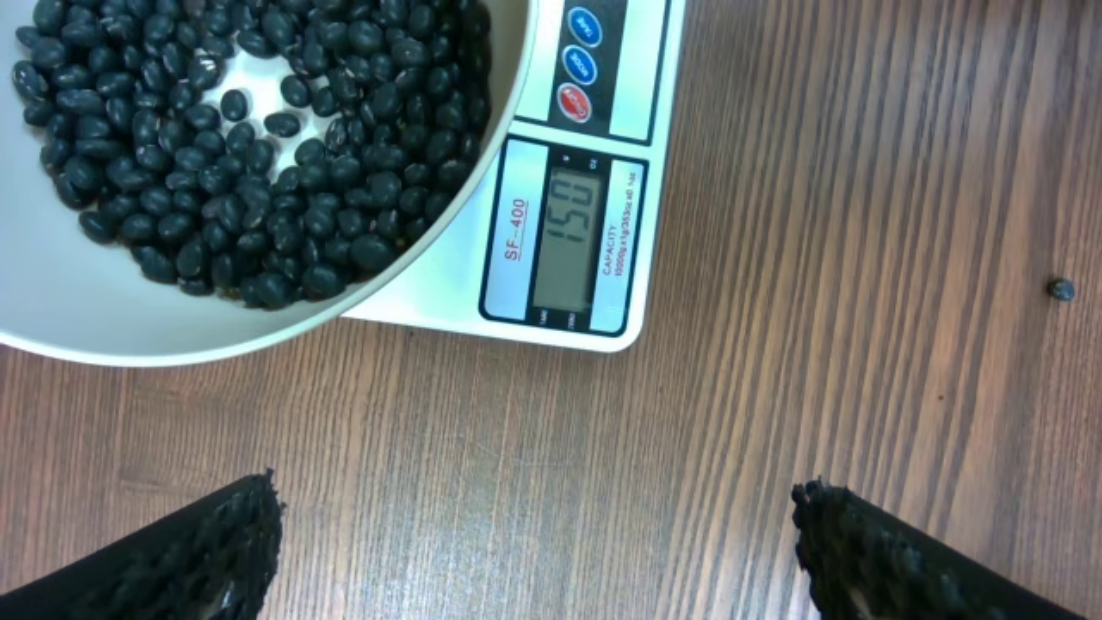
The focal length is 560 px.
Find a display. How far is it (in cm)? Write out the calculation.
Pixel: (563, 276)
Opposite edges: (560, 308), (575, 171)
Apparent size = sqrt((575 - 560)^2 + (308 - 171)^2) = 138 px
Physical size ≈ 5.0 cm
Depth = focal length * physical size / apparent size = 560 * 5.0 / 138 = 20.3 cm
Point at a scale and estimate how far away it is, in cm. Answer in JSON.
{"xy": [529, 274], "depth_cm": 20.3}
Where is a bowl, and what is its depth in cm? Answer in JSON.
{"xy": [86, 312], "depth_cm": 13.7}
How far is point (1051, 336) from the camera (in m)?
0.231
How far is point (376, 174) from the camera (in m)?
0.172
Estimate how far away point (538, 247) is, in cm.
20.3
